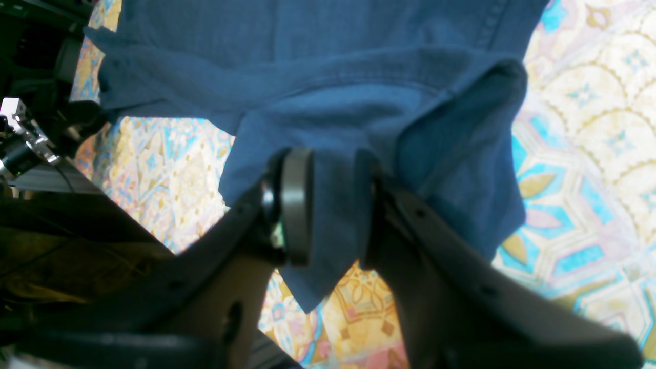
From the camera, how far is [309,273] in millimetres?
195

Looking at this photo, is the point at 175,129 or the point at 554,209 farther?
the point at 175,129

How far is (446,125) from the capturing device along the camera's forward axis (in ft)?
0.459

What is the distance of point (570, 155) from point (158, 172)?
0.437 m

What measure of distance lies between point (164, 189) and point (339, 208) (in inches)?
11.63

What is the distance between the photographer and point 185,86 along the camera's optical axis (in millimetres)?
328

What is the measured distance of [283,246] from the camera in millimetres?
95

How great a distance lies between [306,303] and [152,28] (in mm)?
489

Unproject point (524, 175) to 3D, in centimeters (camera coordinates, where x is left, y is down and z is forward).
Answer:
(-10.0, -0.5, 14.3)

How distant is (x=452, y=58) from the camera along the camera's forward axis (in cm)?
14.9

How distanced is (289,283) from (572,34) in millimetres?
226

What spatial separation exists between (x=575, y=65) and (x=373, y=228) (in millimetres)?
142

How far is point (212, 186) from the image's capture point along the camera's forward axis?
31.3cm

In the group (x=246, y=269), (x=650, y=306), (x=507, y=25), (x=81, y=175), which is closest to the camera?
(x=246, y=269)

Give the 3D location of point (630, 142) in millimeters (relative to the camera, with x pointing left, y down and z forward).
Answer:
(-139, -20, 127)

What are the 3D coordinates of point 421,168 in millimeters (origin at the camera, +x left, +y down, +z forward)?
(-48, -9, 145)

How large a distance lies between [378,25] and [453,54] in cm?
7.7

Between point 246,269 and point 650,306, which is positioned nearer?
point 246,269

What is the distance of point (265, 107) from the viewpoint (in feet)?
0.734

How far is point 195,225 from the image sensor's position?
12.64 inches

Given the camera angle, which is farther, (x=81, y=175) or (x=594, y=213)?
(x=81, y=175)

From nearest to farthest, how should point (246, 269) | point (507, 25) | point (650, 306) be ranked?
point (246, 269) → point (650, 306) → point (507, 25)

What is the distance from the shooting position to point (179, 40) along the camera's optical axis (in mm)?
388
